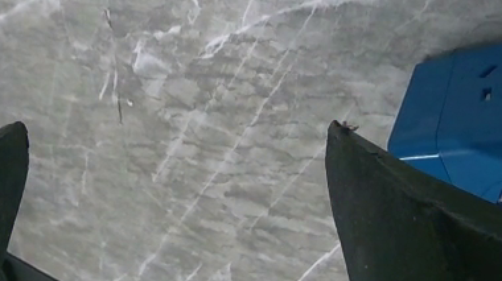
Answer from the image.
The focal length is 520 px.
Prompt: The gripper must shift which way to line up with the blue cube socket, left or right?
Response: Right

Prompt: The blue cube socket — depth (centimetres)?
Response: ~14.5 cm

